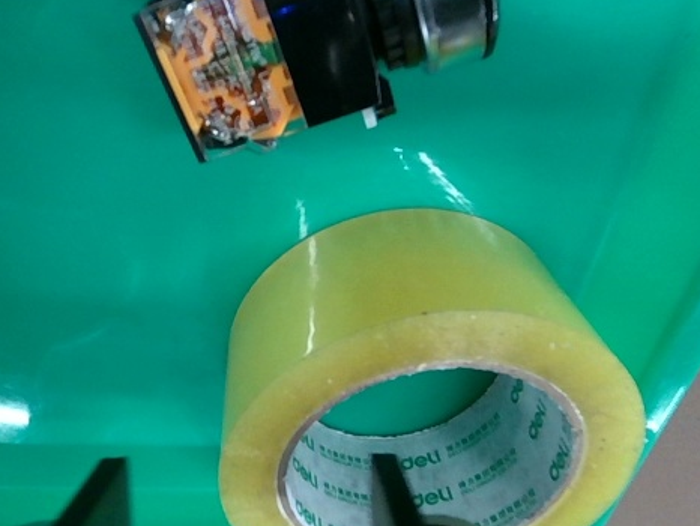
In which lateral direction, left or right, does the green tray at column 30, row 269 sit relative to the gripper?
To grasp the green tray at column 30, row 269, the jaws have to slide left.
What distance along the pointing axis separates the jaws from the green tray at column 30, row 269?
Only counting the approach direction, the green tray at column 30, row 269 is forward of the fingertip plane by 0.7 centimetres.
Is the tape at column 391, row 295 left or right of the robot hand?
Relative to the end effector, the tape at column 391, row 295 falls on the right.
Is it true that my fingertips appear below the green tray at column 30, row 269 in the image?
Yes.
